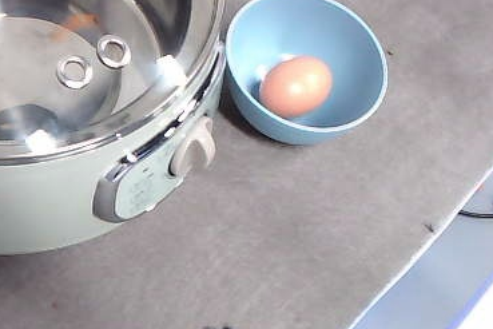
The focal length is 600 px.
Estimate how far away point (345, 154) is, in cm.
47.0
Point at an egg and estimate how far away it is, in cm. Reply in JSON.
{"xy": [297, 84], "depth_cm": 42.9}
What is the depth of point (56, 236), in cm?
34.8
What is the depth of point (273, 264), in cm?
42.4
